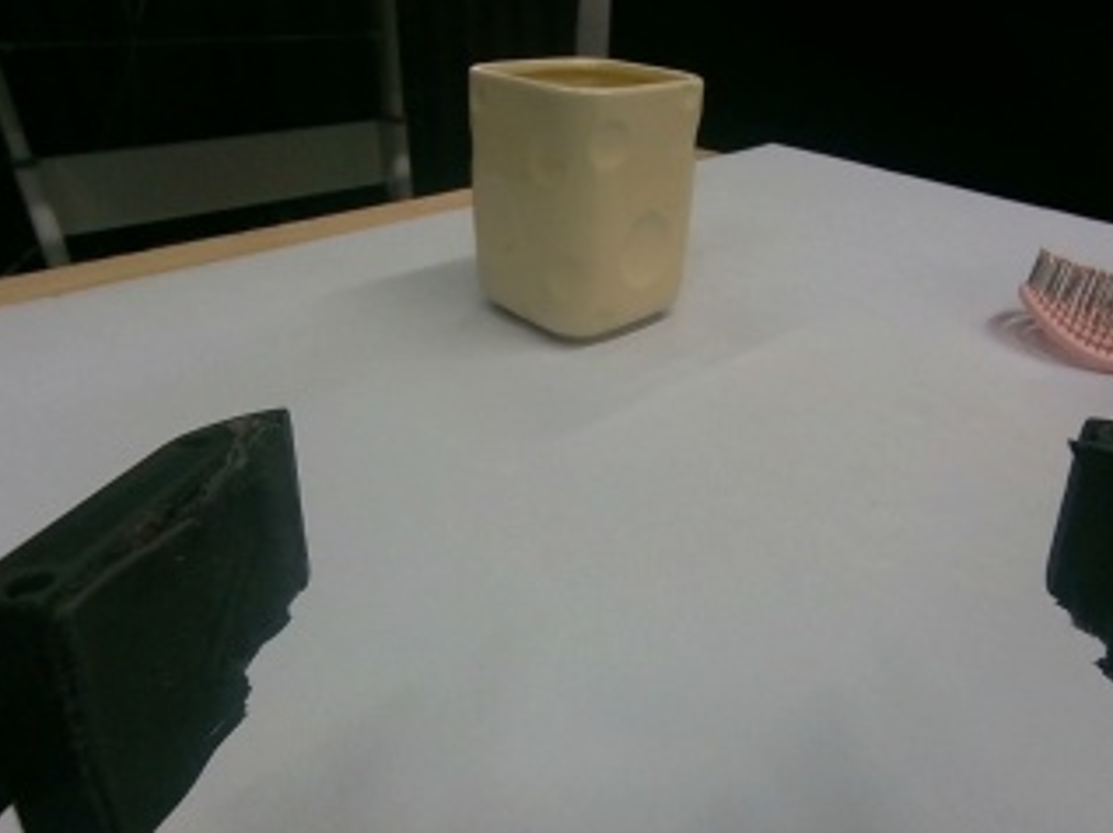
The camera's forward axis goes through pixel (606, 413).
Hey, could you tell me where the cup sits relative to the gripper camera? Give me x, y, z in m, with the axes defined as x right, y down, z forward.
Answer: [-0.009, -0.113, 0.292]
